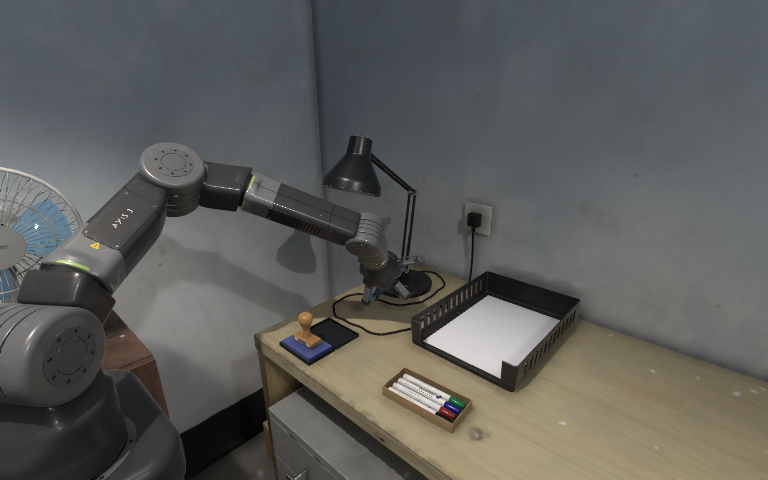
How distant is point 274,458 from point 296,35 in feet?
4.31

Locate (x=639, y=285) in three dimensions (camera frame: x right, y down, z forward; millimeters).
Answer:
(576, 103, 906)

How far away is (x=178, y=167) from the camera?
0.67m

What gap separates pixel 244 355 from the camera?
4.947 ft

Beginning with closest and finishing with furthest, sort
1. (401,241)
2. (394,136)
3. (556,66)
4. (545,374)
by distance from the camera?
(545,374), (556,66), (394,136), (401,241)

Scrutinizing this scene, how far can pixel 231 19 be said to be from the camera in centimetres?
120.0

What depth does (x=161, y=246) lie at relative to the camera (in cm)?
120.0

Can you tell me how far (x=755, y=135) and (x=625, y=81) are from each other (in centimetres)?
24.2

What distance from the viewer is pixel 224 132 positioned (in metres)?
1.26

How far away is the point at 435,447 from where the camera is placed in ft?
2.13

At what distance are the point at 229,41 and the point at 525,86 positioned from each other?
87.2 cm

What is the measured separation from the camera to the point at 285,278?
1.57 m

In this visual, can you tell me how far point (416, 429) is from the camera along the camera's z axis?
2.245 ft

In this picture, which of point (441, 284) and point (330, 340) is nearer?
point (330, 340)

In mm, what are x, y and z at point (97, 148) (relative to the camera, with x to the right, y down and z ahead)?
(-734, -234, 1030)

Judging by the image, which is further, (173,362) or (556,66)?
(173,362)

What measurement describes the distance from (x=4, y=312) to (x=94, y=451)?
203mm

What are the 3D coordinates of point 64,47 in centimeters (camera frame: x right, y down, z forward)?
(-74.7, -45.0, 94.0)

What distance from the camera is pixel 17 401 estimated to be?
447mm

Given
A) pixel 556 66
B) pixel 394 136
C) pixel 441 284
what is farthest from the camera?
pixel 394 136

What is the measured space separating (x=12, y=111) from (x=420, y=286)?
105.5 cm

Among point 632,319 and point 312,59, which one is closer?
point 632,319

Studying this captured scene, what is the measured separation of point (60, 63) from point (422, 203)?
0.99 metres
